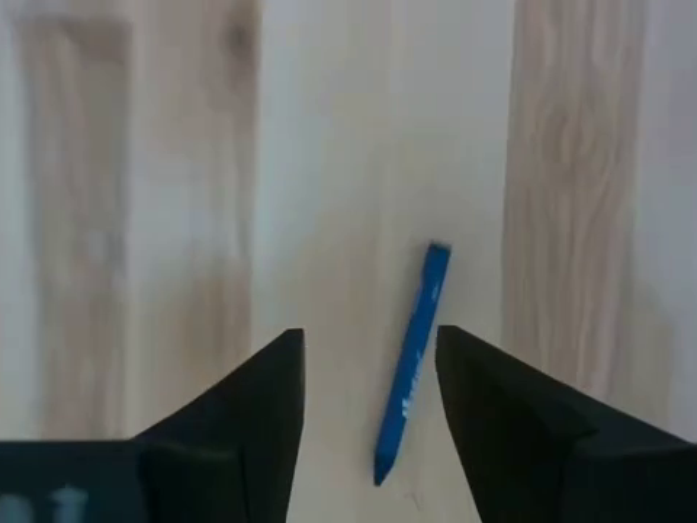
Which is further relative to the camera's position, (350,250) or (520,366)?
(350,250)

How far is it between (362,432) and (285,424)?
9.4cm

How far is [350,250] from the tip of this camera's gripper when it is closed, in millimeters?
58

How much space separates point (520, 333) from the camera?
0.169 meters

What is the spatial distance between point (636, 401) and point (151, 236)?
18.2 cm

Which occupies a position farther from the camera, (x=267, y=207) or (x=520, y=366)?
(x=267, y=207)

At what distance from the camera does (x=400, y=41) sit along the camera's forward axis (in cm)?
16.1

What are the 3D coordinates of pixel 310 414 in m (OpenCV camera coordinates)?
(-0.014, 0.054, 0.164)

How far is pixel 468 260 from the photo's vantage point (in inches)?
6.55

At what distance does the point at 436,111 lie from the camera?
16.3cm

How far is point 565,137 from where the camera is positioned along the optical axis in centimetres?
16.7

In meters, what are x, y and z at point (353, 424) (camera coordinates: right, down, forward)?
(0.002, 0.058, 0.166)

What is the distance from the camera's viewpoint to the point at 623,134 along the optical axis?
6.64 inches

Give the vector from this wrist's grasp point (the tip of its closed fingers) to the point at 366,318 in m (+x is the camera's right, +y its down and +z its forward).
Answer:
(0.001, 0.000, 0.055)

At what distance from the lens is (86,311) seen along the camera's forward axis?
156mm

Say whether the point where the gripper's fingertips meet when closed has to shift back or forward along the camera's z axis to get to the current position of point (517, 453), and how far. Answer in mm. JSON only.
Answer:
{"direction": "back", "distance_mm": 39}

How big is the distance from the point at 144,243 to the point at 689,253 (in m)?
0.192

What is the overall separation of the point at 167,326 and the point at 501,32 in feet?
0.501

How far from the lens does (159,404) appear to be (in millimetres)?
160

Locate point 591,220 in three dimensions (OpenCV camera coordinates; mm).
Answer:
(85, -15, 169)

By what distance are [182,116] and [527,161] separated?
120 mm

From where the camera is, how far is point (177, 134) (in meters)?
0.156

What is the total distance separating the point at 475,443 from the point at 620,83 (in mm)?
145

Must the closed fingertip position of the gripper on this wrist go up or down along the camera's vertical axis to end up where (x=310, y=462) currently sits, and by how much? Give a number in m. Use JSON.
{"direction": "down", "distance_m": 0.051}

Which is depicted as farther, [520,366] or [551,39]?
[551,39]
